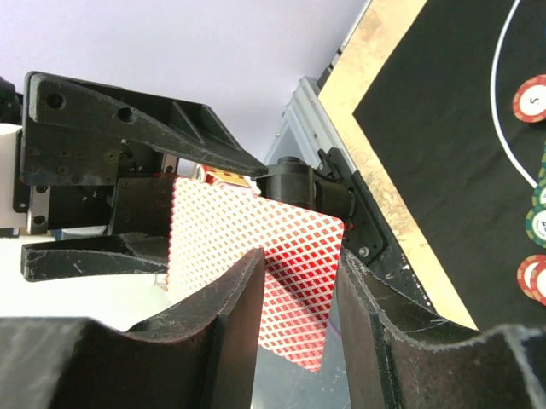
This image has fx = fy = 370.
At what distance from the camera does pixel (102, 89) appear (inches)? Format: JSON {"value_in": 8.3}
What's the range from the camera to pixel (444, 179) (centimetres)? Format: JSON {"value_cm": 40.8}
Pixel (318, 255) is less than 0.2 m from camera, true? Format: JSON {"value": true}
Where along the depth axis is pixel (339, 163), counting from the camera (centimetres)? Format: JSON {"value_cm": 57.8}
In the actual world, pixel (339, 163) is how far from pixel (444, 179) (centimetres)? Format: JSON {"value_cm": 19.5}
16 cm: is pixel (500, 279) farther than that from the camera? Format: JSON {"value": true}
